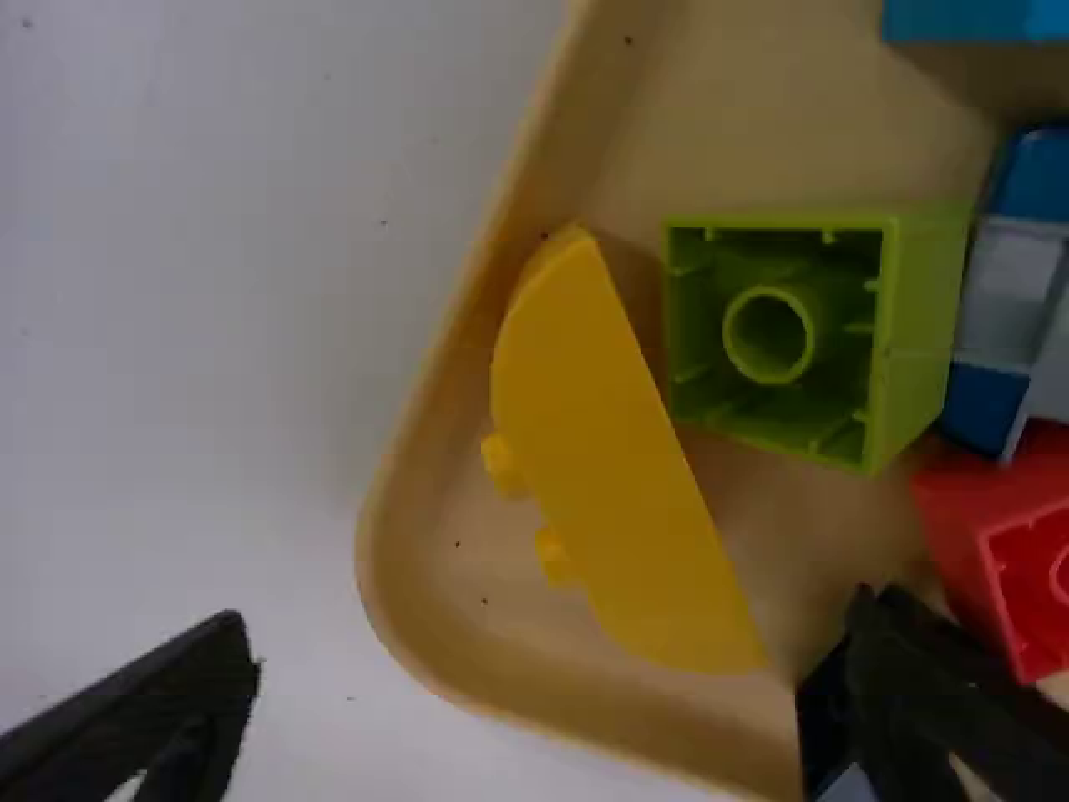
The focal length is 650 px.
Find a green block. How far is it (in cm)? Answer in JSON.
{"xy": [911, 335], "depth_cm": 8.1}
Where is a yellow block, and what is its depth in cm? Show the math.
Location: (618, 468)
Edges: (534, 503), (679, 442)
Apparent size = √((679 - 534)² + (503 - 442)²) = 157 px
Real size ≈ 2.1 cm
Distance = focal length · real size / apparent size = 650 · 2.1 / 157 = 8.7 cm
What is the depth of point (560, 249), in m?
0.078
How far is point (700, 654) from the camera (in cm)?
9.9
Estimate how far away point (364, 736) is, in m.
0.139
